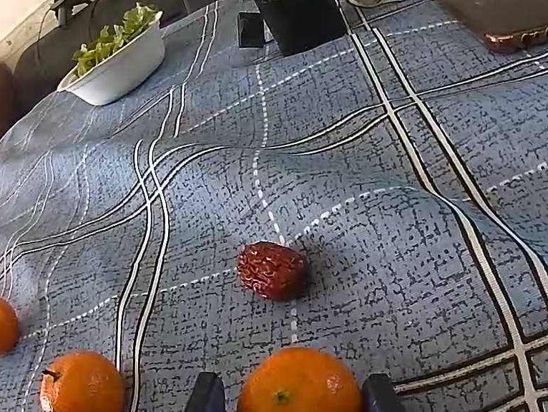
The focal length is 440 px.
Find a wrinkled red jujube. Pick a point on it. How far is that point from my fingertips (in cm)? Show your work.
Where the fingertips would meet: pixel (292, 392), depth ~ 12.9 cm
Wrinkled red jujube: pixel (272, 269), depth ~ 15.8 cm
Ahead = object depth - fingertip depth = 15.8 - 12.9 = 2.9 cm
Right of the fingertips ~ -0.7 cm
Down from the fingertips ~ -3.7 cm
Distance = sqrt(ahead**2 + right**2 + down**2) = sqrt(2.9**2 + (-0.7)**2 + (-3.7)**2) = 4.8 cm
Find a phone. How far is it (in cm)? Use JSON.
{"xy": [518, 3], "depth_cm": 20.5}
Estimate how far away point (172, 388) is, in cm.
16.1
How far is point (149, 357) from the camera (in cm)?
17.5
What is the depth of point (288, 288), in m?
0.157
